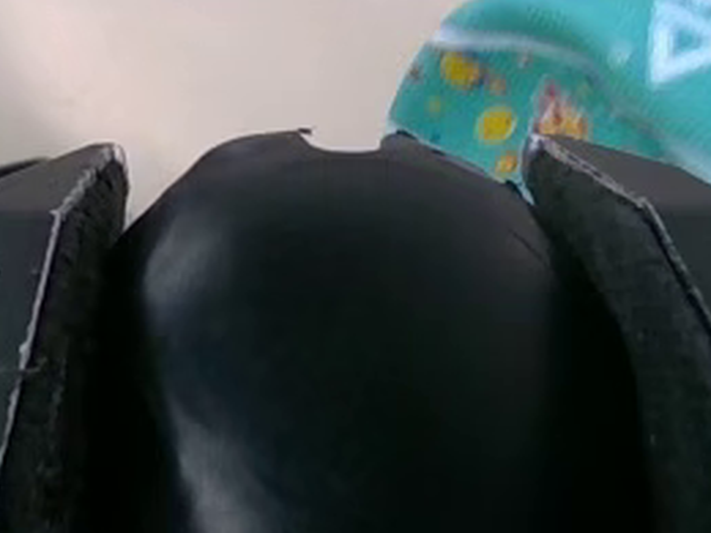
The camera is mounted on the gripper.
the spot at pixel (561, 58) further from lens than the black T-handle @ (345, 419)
Yep.
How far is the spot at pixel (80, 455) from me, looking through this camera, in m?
0.076 meters.
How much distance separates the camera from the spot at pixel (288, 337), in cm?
7.3 centimeters.
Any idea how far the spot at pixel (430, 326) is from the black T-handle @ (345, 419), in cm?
0.9 centimeters.
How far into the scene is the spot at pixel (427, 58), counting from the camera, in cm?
35.4 centimeters.
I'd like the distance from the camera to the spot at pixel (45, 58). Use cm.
49.4 centimeters.
